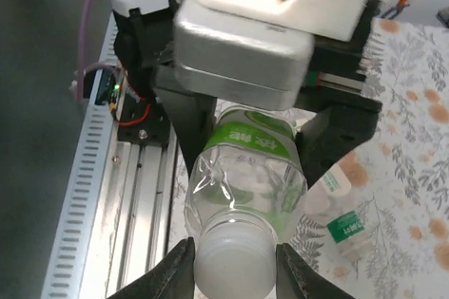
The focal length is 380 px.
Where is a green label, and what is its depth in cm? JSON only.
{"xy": [348, 227], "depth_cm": 46.0}
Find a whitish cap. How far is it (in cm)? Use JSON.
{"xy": [233, 270], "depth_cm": 13.9}
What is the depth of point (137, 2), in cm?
40.3
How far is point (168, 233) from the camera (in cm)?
46.8
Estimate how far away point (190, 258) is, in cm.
12.8
